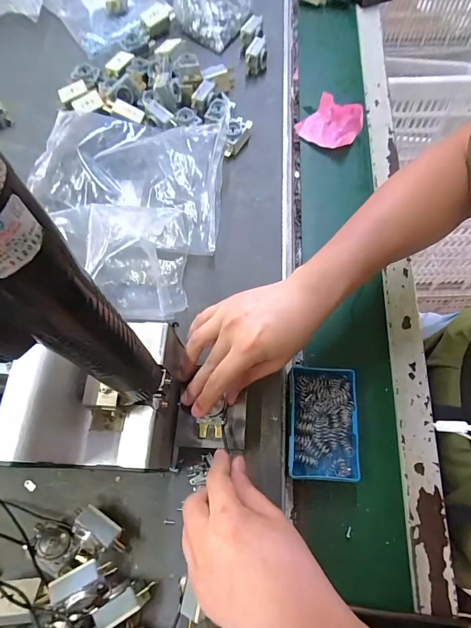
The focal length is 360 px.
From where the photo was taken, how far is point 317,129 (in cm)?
55.0

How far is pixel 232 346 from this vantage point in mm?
299

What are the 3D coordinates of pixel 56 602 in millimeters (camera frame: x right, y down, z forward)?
(-141, 229, 263)

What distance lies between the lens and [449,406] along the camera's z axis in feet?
1.25

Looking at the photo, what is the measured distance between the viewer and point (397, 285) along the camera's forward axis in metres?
0.45

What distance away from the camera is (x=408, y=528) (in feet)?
1.09

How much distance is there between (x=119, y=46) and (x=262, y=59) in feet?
0.66

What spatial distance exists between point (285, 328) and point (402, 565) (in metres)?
0.26

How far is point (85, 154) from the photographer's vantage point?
0.46 metres

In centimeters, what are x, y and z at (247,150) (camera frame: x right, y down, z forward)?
(1.7, -20.8, 49.8)

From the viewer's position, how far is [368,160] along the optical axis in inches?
20.93

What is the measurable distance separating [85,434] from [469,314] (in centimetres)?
50.7

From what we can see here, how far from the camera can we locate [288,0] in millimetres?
670

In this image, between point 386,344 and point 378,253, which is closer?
point 378,253

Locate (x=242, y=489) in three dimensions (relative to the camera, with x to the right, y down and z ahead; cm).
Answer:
(0.5, 13.5, 25.7)

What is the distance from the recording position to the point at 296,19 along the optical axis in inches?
26.47

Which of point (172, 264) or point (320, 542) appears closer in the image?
point (320, 542)

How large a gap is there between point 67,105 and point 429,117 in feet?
2.59

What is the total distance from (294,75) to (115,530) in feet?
2.26

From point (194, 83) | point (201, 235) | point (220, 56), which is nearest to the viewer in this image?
point (201, 235)

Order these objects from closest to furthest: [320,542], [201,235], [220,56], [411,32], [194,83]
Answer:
[320,542] → [201,235] → [194,83] → [220,56] → [411,32]

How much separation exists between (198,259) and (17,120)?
1.110 ft

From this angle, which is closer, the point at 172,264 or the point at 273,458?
the point at 273,458
